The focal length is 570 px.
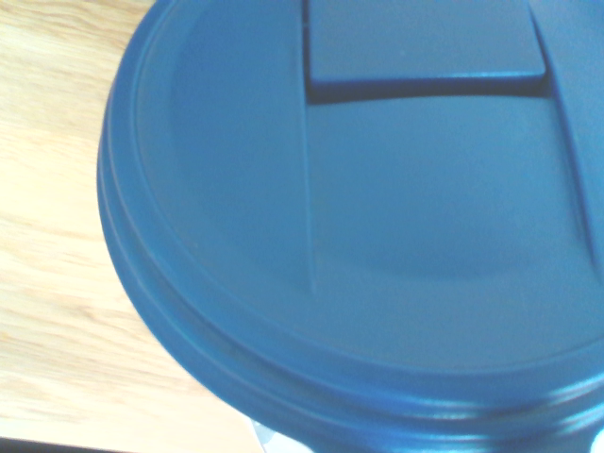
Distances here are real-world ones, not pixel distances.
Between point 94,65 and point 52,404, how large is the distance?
0.220 metres

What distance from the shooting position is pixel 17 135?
33.4 centimetres

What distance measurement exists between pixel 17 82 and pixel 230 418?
0.254 metres

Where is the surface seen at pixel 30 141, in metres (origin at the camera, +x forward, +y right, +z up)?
(0.336, -0.158, 0.047)

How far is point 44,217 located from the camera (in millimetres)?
348

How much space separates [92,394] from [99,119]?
0.591 feet

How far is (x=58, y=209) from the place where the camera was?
348 millimetres

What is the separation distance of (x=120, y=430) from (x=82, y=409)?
0.029 m

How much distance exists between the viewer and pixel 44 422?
381mm

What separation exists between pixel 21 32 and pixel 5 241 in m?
0.123

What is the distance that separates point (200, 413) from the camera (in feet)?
1.300

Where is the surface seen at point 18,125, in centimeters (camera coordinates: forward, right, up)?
(33.2, -16.4, 5.5)

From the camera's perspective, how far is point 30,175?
0.341 m

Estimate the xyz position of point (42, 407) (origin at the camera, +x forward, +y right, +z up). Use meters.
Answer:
(0.378, -0.170, -0.122)

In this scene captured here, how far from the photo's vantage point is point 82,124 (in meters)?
0.336

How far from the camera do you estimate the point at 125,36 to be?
1.072 ft

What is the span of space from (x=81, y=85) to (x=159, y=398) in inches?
8.20

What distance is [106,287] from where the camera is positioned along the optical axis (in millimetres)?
364
